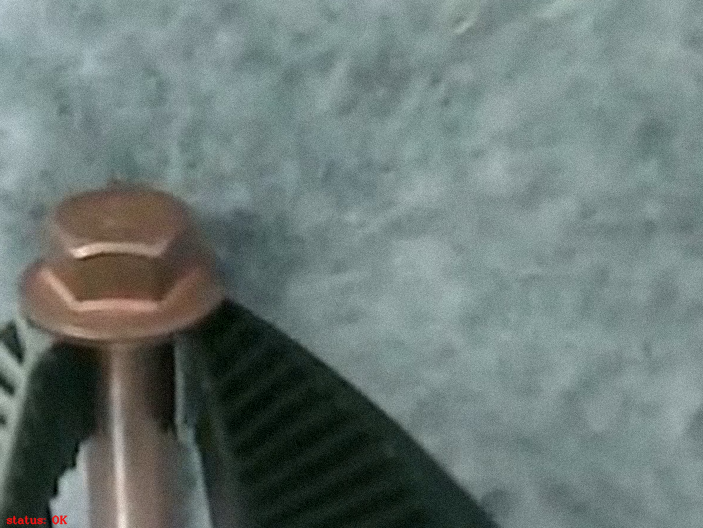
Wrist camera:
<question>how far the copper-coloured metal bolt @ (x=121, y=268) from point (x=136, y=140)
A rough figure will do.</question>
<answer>That's roughly 15 mm.</answer>
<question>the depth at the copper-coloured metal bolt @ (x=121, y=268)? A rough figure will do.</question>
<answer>Approximately 101 mm.</answer>
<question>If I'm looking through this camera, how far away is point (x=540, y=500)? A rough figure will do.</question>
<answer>Somewhere near 131 mm.</answer>
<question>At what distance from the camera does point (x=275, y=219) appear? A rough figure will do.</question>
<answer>That's 113 mm.</answer>
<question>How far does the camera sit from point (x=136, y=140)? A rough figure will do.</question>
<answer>That's 108 mm.</answer>
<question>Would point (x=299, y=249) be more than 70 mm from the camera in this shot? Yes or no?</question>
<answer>yes</answer>
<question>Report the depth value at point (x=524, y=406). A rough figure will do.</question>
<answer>Depth: 126 mm.</answer>
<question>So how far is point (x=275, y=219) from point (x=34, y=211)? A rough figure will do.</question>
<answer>26 mm</answer>
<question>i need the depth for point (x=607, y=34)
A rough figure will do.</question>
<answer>Depth: 109 mm.</answer>
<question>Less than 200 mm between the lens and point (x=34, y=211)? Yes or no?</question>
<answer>yes</answer>
